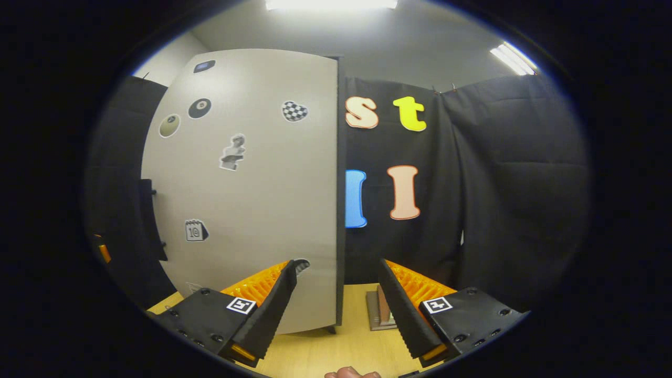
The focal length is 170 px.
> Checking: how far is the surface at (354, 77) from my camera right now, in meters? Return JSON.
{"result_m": 0.841}
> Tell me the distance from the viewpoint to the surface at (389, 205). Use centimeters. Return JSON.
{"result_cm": 89.0}
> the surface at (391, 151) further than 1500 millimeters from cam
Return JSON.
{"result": false}
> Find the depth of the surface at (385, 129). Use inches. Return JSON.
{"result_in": 35.1}
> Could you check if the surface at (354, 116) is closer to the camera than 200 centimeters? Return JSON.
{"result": true}
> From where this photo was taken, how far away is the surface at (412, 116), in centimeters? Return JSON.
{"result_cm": 86.4}
